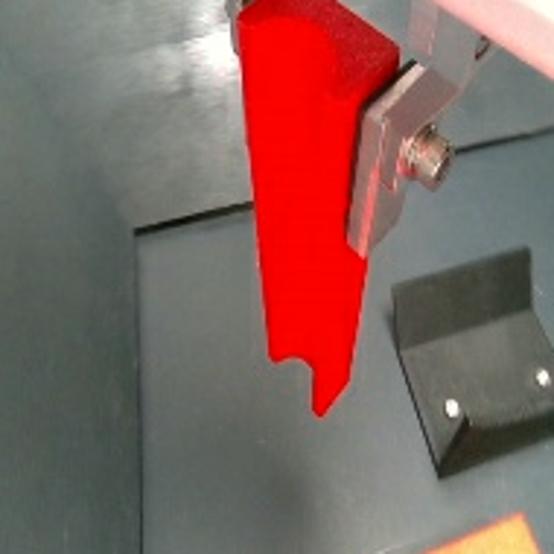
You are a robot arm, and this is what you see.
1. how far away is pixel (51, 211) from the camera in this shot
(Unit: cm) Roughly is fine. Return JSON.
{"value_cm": 36}
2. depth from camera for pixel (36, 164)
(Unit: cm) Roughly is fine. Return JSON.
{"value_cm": 37}
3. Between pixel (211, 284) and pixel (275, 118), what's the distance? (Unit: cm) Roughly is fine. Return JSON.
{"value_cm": 26}
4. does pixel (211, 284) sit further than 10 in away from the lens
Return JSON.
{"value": true}
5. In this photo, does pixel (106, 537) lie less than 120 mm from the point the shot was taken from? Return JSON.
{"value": false}
